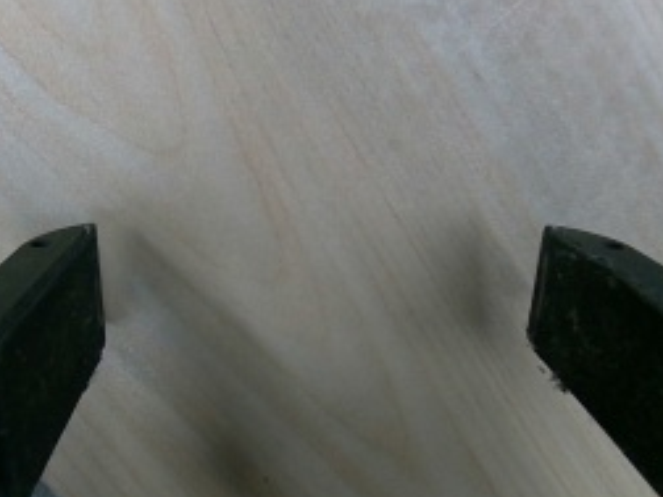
Q1. Work out how far the spot at pixel 638,56 is from the camera's viewpoint. Answer in cm.
A1. about 11.2 centimeters

Q2. The spot at pixel 351,493 is less than 5 centimeters from camera, true? Return a boolean.
A2. false

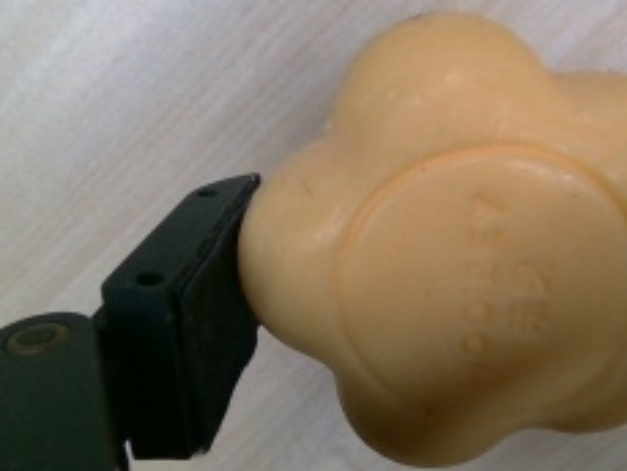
Q3. Work out how far the spot at pixel 116,119 is from the camera's viewpoint. Answer in cm.
A3. about 14.5 centimeters

Q4. The spot at pixel 291,272 is less than 12 centimeters from camera, true? Return a boolean.
A4. true

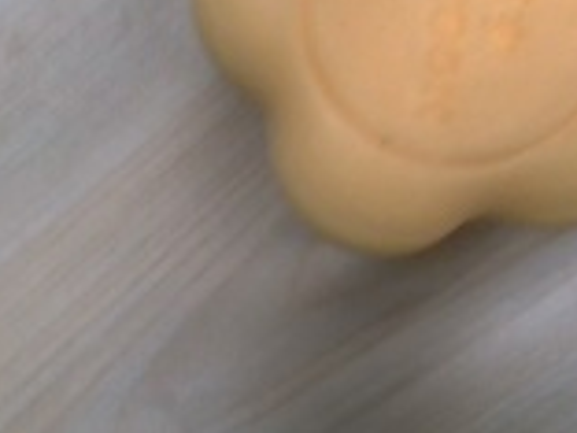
Q5. Work out how far the spot at pixel 149,316 is from the camera's viewpoint. Answer in cm.
A5. about 13.9 centimeters

Q6. The spot at pixel 331,160 is less than 20 centimeters from camera, true? Return a boolean.
A6. true

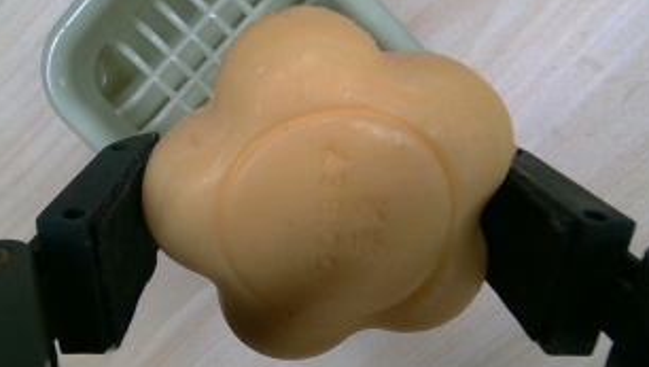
Q7. Work out how far the spot at pixel 533,15 is from the camera's viewpoint. Answer in cm.
A7. about 15.8 centimeters

Q8. The spot at pixel 336,285 is less than 20 centimeters from camera, true? Return a boolean.
A8. true

